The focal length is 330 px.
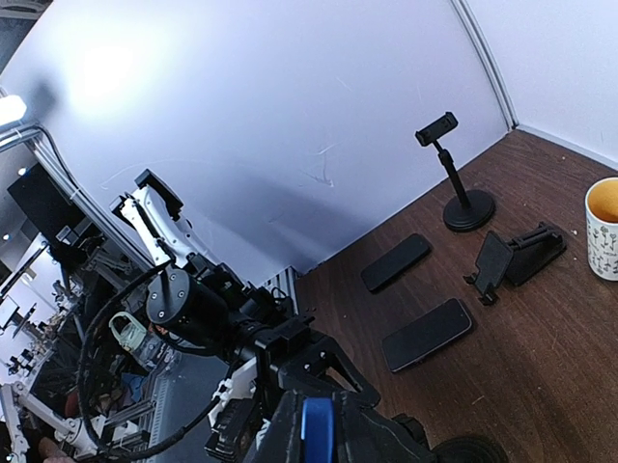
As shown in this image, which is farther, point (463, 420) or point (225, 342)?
point (463, 420)

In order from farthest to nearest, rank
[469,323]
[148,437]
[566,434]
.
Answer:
1. [148,437]
2. [469,323]
3. [566,434]

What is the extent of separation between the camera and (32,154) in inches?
23.41

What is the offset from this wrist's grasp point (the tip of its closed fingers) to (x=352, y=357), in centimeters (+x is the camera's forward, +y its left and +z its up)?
(44.4, -6.6, -16.7)

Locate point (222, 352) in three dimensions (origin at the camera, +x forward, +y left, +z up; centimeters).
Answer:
(30.0, 9.0, -12.2)

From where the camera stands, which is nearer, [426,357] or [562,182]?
[426,357]

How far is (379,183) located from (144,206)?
0.545 metres

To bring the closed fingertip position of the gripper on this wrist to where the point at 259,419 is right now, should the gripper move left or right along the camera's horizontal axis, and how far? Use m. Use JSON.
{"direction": "left", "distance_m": 0.045}

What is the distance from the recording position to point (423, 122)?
2.406 ft

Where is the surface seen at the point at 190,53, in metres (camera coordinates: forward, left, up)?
(0.587, 0.258, 0.368)

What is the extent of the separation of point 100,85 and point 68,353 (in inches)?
137.94

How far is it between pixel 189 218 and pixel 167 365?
0.432m

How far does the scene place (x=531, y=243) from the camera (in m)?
0.425

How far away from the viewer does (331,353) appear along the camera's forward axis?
0.271 m

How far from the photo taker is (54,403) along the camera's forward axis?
228.1 centimetres

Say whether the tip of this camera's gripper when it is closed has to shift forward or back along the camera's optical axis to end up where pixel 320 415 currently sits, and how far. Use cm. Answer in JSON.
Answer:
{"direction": "back", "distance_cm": 1.8}

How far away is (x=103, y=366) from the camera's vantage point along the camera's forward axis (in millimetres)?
2845

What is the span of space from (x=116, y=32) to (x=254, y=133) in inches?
15.74

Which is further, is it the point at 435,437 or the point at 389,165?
the point at 389,165

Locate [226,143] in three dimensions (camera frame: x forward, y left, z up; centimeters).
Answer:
(69.3, 19.3, 19.0)

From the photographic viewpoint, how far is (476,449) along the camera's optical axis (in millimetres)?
300

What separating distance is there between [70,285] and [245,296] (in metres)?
3.647

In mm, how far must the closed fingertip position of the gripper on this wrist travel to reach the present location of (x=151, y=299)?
238

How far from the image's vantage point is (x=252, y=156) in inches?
28.20

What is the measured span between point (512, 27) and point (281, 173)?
0.621 metres

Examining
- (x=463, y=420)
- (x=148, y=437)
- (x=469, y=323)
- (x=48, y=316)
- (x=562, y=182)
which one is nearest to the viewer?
(x=463, y=420)

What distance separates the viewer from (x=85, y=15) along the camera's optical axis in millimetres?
491
